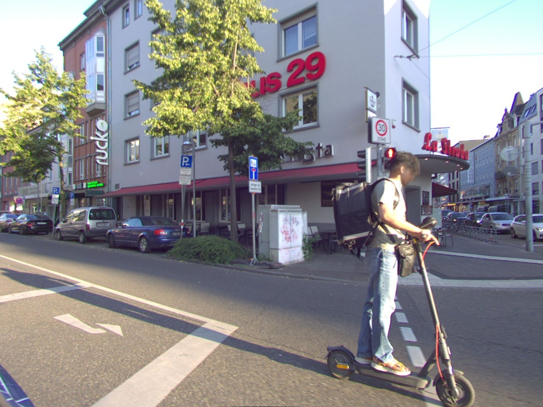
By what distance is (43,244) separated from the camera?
17.1m

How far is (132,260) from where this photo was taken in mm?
10797

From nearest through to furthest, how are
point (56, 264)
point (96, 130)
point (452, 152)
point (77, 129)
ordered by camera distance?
1. point (56, 264)
2. point (452, 152)
3. point (77, 129)
4. point (96, 130)

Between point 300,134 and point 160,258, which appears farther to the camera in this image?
point 300,134

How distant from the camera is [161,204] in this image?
66.1 feet

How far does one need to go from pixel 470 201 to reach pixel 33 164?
267 feet

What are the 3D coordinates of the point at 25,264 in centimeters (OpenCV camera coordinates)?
(-719, 172, 970)

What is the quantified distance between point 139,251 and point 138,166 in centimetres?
1076

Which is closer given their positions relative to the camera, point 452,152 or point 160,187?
point 452,152

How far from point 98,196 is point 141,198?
4.67m

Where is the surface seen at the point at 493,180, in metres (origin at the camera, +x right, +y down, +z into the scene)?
(46.39, -4.67, 72.13)

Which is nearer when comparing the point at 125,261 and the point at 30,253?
the point at 125,261

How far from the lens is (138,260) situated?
10810mm

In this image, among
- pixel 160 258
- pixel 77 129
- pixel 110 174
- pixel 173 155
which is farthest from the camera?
pixel 110 174

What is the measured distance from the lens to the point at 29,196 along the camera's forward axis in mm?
32349

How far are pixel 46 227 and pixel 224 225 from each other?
1461cm

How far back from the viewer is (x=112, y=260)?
10.7 meters

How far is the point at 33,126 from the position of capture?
20.6m

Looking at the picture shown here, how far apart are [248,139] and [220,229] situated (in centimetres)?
649

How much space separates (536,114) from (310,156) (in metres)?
58.1

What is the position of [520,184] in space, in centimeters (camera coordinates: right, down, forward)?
(4318, -316, 5992)

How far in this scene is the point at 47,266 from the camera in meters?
9.29

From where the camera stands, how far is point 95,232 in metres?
16.4
